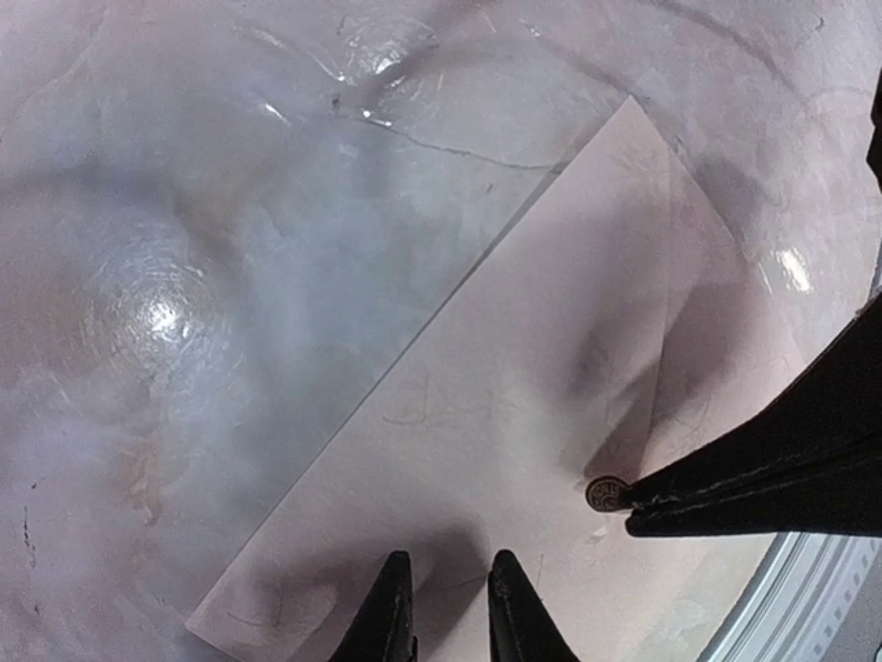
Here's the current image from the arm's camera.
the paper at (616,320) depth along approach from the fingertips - 40 millimeters.
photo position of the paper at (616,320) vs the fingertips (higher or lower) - Higher.
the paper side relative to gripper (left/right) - Right.
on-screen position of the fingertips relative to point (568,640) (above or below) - Above.
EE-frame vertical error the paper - Up by 40 millimeters.
